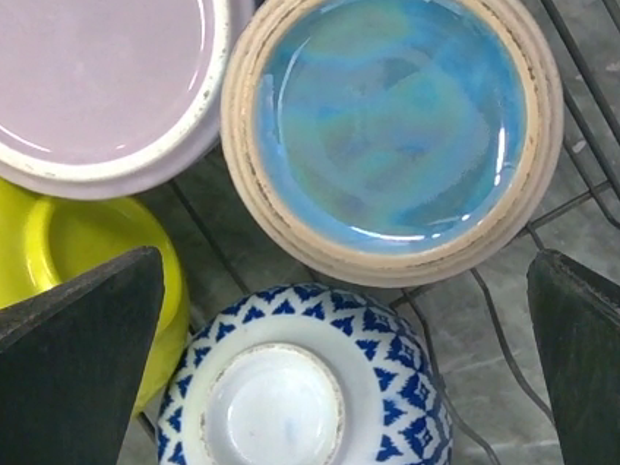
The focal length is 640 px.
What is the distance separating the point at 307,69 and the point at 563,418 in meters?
0.093

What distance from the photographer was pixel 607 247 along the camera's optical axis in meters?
0.282

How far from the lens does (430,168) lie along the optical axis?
15.1 centimetres

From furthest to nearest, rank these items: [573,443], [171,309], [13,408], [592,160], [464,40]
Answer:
1. [592,160]
2. [171,309]
3. [464,40]
4. [573,443]
5. [13,408]

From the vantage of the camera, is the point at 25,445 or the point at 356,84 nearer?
the point at 25,445

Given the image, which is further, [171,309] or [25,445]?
[171,309]

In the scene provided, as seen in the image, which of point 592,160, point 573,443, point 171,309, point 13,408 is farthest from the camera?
point 592,160

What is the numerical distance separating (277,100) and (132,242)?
103mm

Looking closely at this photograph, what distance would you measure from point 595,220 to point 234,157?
0.192 meters

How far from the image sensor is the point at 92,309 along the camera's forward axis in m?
0.119

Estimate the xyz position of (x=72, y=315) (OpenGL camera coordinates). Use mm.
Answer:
(-39, -14, -111)

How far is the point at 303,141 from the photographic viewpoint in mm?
152

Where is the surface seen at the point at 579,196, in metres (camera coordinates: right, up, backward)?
(0.119, 0.016, -0.269)

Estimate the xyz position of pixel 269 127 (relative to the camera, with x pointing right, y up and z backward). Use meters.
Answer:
(-0.009, 0.025, -0.152)

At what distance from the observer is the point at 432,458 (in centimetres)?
22.7

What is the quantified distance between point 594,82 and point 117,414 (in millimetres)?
213

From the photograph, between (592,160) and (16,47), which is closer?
(16,47)

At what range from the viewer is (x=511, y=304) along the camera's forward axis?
0.293 metres

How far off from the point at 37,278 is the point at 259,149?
85 mm

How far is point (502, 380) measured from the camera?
0.989 feet

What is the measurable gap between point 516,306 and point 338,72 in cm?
18.6

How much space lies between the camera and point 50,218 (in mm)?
202

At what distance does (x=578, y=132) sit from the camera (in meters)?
0.273
